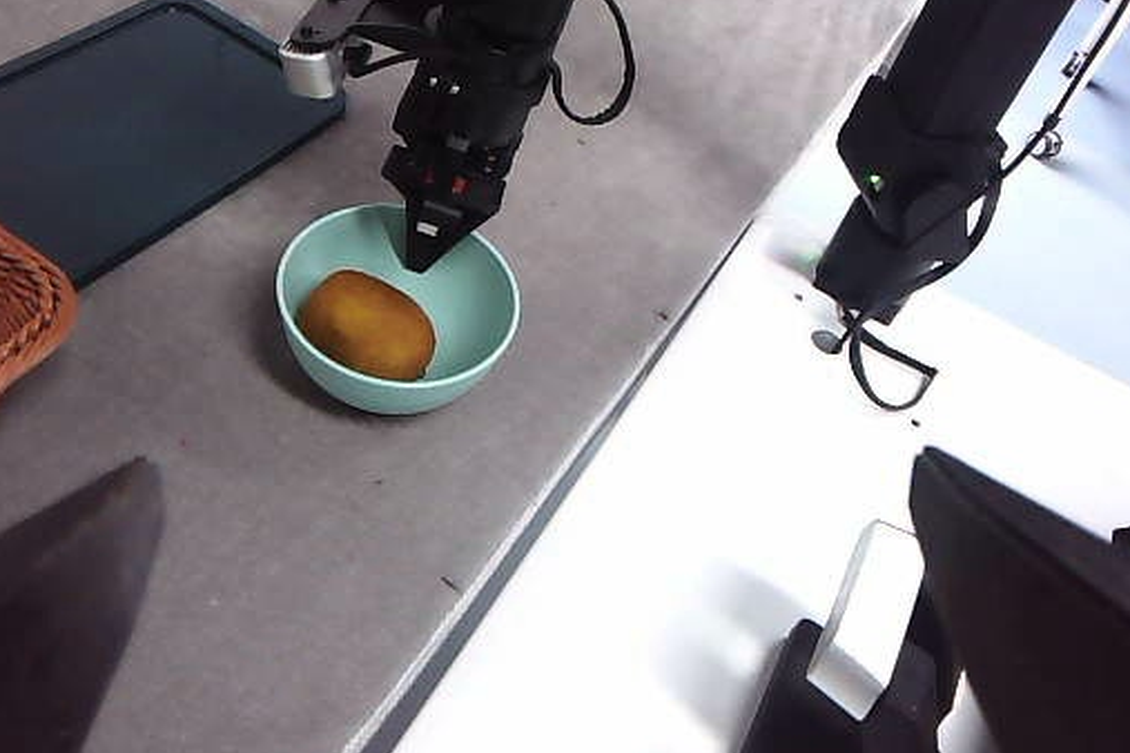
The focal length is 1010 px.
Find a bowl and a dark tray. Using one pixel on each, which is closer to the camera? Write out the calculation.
Bowl: at (466, 292), depth ≈ 54.4 cm
Dark tray: at (110, 134), depth ≈ 60.2 cm
Comparison: 54.4 < 60.2
Closer: bowl
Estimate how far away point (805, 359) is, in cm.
60.9
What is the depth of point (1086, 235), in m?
2.18
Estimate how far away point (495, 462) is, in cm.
50.8
